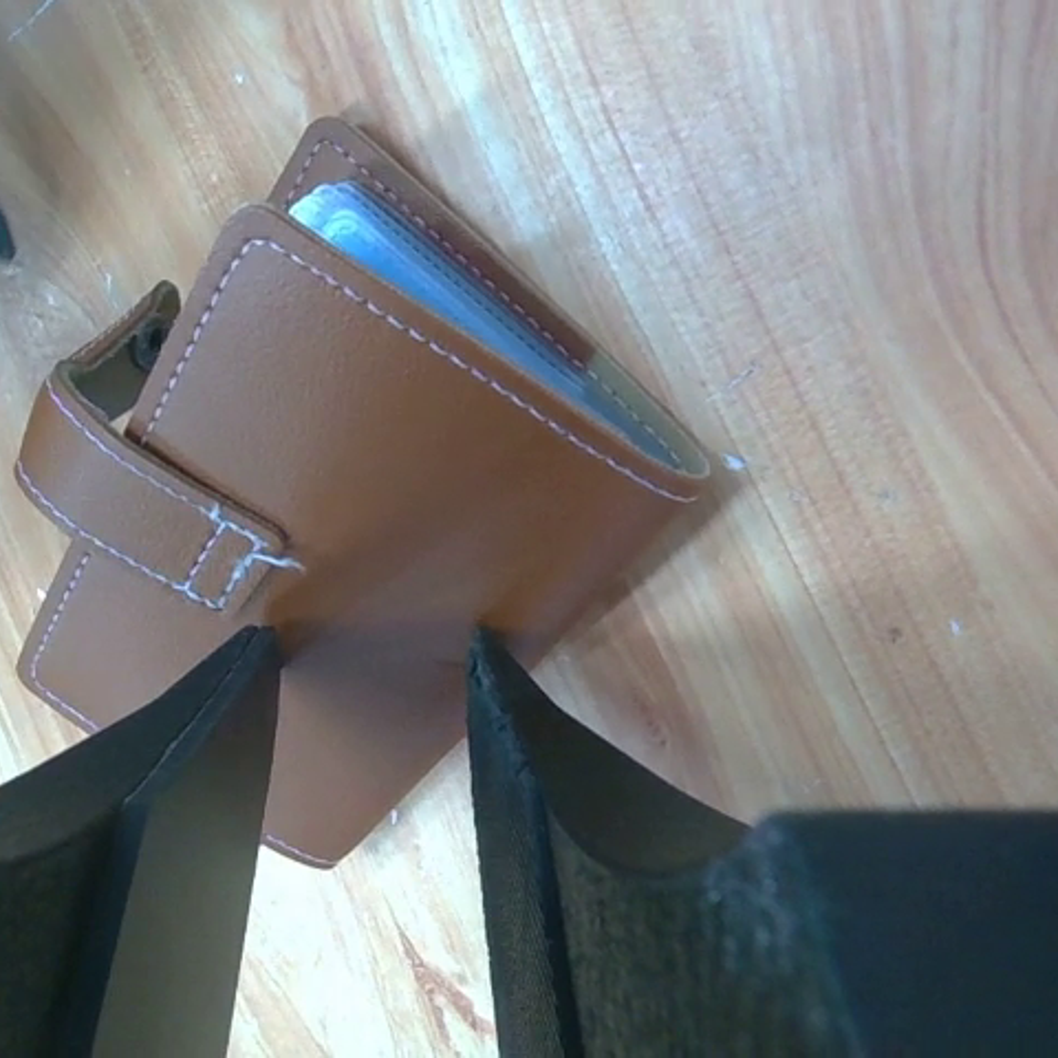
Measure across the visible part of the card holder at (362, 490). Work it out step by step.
True size ≈ 10.5 cm
Opposite edges: (89, 726), (524, 282)
Apparent size = √((524 - 89)² + (726 - 282)²) = 622 px
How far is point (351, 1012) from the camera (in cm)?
19.6
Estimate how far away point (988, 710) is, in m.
0.12
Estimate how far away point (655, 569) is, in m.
0.14
